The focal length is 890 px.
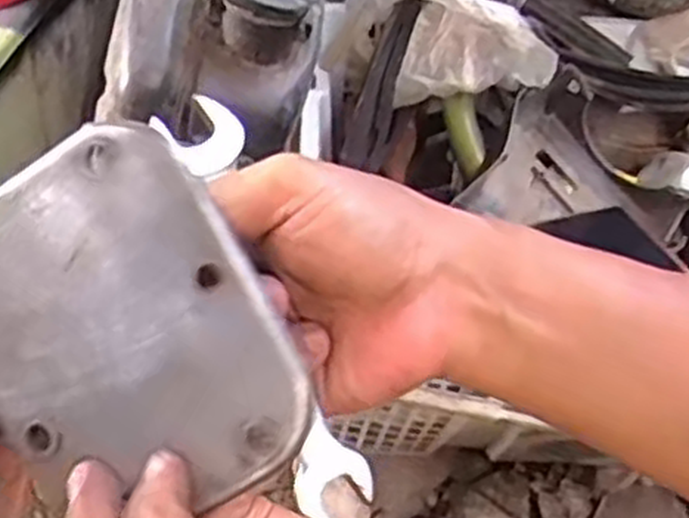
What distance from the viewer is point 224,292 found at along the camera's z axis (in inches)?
9.83

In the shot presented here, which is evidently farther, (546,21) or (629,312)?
(546,21)

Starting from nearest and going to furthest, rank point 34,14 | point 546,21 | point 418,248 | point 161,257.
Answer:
point 161,257
point 418,248
point 34,14
point 546,21

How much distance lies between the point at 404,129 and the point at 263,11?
0.891ft

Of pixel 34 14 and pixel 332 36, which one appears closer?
pixel 34 14

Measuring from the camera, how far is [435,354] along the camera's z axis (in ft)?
0.939

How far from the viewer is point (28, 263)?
26.7 centimetres

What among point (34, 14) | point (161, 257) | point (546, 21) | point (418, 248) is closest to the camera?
point (161, 257)

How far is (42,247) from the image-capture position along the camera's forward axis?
0.265 meters

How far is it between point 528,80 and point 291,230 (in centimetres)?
44.6

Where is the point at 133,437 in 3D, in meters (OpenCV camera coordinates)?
(-0.062, 0.052, 0.262)

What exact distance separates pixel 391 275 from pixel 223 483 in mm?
80

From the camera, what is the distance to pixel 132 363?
0.855ft

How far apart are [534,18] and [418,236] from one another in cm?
52.9

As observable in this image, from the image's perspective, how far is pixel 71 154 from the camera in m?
0.261

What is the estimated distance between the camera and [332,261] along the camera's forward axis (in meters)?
0.274

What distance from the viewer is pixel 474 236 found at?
0.962ft

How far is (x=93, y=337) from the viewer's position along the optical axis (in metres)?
0.263

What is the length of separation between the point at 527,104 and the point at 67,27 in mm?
398

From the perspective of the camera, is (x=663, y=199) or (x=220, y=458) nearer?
(x=220, y=458)

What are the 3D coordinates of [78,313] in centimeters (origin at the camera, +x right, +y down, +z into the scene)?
(-7.8, 1.6, 26.3)

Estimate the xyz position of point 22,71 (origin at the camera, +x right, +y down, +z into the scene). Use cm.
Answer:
(-25.4, -14.8, 70.0)
